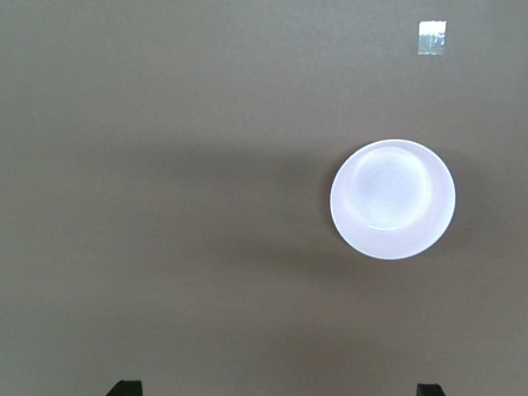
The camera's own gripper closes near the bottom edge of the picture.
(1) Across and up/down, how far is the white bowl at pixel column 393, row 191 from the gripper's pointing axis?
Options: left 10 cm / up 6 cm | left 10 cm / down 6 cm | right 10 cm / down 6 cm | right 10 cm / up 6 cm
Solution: right 10 cm / up 6 cm
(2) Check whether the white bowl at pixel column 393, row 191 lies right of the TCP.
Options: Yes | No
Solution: Yes
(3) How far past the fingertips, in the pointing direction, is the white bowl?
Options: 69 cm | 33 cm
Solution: 33 cm
